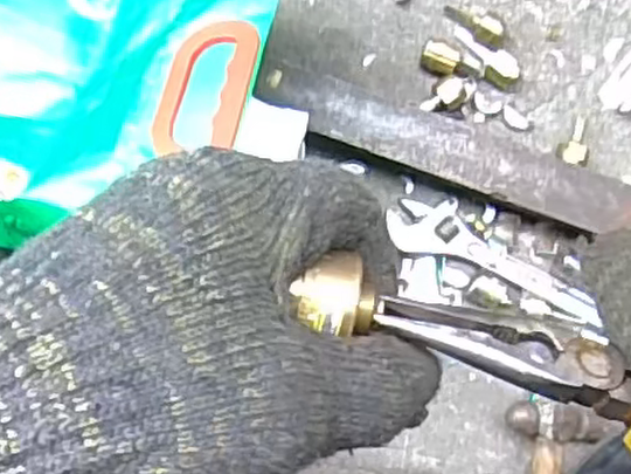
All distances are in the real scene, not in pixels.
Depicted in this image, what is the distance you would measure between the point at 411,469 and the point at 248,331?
564 millimetres

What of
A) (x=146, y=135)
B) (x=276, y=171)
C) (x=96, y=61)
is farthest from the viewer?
(x=96, y=61)

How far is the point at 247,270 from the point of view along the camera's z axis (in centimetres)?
18.3

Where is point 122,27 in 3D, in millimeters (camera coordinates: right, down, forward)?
(-132, -142, 560)

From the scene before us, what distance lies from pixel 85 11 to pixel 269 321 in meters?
0.45

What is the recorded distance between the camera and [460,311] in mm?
215

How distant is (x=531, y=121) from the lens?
77.0 cm

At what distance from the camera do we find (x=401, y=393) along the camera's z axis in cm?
20.1

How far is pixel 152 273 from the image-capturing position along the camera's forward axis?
0.17m

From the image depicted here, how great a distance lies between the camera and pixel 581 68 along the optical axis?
2.555 feet

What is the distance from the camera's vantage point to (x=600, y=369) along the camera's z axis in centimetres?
21.1

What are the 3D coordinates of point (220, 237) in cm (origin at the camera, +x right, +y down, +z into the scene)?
(-2.1, 0.0, 18.1)

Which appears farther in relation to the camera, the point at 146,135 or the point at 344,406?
the point at 146,135

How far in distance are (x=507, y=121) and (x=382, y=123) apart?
130 millimetres

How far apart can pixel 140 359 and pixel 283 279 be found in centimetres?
4.1

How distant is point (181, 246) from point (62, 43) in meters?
0.43

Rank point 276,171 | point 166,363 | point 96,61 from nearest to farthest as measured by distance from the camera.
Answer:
point 166,363, point 276,171, point 96,61

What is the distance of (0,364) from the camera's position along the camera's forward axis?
0.540ft

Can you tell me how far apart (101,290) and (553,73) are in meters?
0.68

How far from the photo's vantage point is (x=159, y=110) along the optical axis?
0.49 meters

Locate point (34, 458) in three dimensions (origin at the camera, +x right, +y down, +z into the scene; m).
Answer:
(-0.056, 0.044, 0.160)

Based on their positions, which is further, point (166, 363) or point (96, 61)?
point (96, 61)
